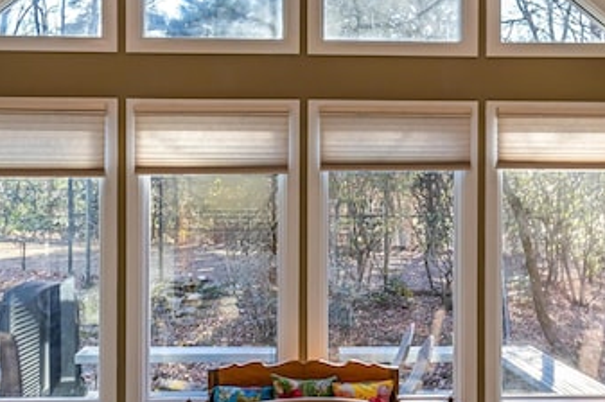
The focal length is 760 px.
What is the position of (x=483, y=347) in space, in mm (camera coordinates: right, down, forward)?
(1107, 893, 4577)

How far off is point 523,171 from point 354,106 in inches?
43.9

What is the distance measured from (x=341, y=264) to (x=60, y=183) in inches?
69.5

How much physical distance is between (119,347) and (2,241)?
0.96m

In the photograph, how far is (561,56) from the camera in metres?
4.63

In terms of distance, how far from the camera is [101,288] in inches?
179

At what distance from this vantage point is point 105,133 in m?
4.55

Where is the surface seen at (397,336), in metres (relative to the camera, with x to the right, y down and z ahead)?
(0.59, 0.84, 4.65)

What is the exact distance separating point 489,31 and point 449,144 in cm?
73

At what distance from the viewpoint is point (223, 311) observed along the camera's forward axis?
4.64 meters

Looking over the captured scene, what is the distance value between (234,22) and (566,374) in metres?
2.96

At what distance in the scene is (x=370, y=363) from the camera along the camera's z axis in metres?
4.53

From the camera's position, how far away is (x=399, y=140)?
4.57 metres

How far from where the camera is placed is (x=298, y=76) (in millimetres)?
4602

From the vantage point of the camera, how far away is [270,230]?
15.2 ft

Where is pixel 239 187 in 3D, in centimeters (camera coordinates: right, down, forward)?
(-38, -8, 462)

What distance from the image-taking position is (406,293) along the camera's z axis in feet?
15.3

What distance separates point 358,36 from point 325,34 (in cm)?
20
